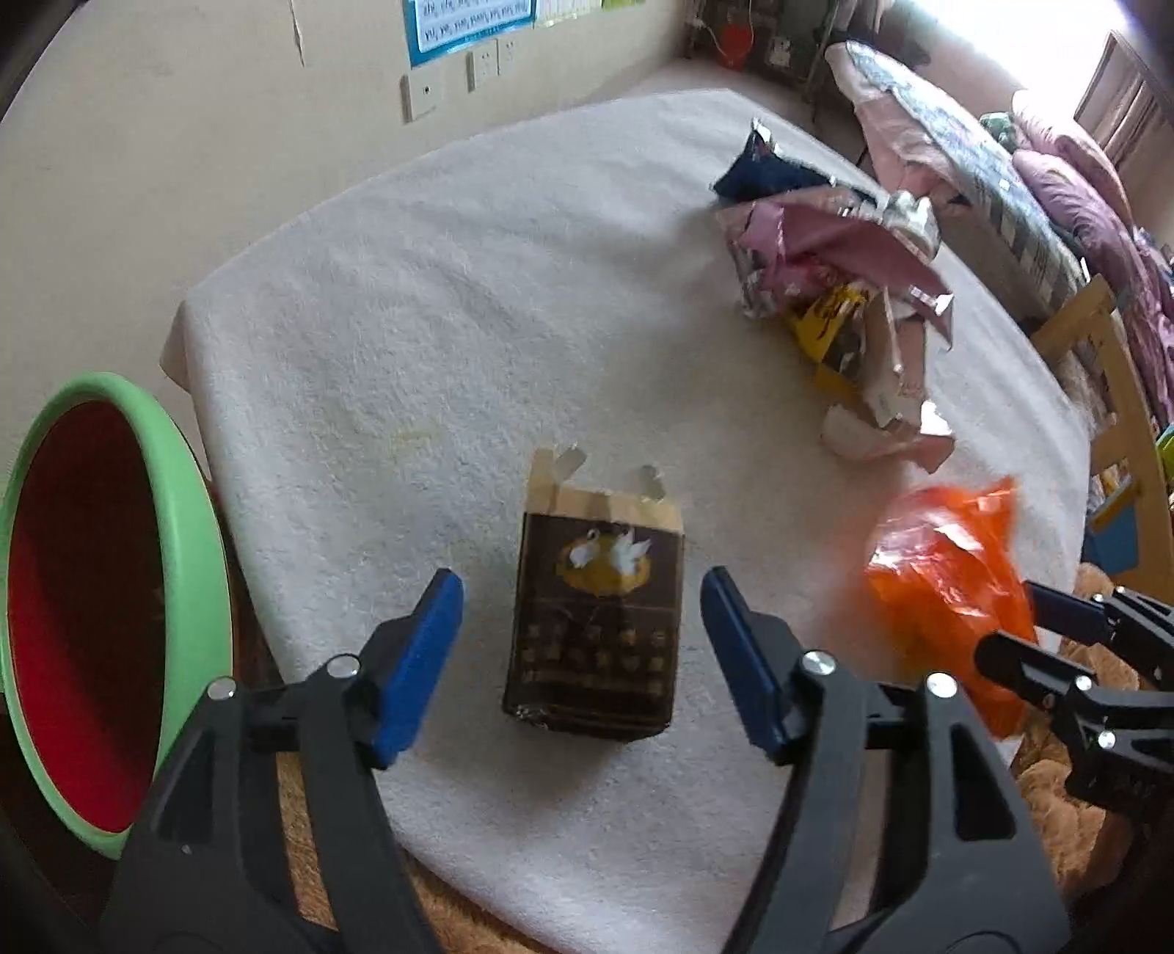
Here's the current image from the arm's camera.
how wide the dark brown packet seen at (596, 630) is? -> 45 mm
